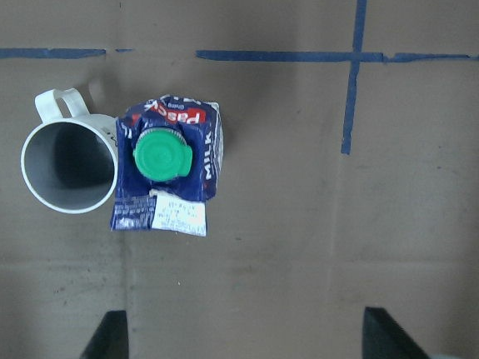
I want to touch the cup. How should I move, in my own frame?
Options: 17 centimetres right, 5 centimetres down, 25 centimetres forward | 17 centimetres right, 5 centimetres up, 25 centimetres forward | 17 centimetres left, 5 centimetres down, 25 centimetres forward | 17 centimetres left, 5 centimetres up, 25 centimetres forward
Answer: 17 centimetres left, 5 centimetres up, 25 centimetres forward
